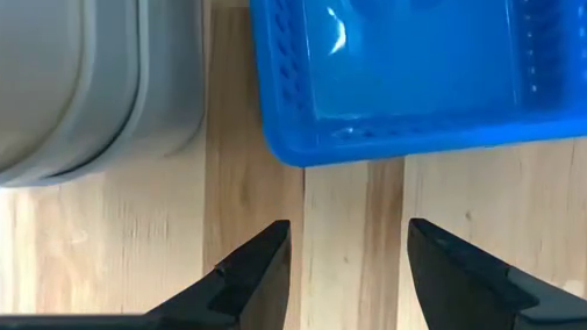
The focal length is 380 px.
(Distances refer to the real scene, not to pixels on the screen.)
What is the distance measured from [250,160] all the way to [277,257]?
9.1 centimetres

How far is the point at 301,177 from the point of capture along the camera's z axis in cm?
16.7

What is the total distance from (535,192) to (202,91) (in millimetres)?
156

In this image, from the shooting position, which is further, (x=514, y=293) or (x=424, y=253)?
(x=424, y=253)

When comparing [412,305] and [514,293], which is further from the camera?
[412,305]

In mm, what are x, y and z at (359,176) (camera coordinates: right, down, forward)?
(30, 5, 166)

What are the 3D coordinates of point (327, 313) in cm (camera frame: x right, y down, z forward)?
(1.5, 6.6, 16.6)

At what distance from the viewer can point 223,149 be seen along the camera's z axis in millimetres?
168

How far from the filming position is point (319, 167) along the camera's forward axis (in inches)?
6.56

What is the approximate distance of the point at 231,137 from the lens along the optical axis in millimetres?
167

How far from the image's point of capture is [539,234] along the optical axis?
0.16 metres

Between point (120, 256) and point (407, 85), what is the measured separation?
14.6 cm

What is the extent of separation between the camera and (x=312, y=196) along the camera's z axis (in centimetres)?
16.7

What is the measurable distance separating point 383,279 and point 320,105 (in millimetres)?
83

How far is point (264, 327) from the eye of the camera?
71 mm

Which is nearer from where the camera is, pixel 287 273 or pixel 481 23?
pixel 287 273

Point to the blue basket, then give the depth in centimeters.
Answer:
(456, 55), 16.3 centimeters

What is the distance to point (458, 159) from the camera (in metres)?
0.17

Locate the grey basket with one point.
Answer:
[50,65]
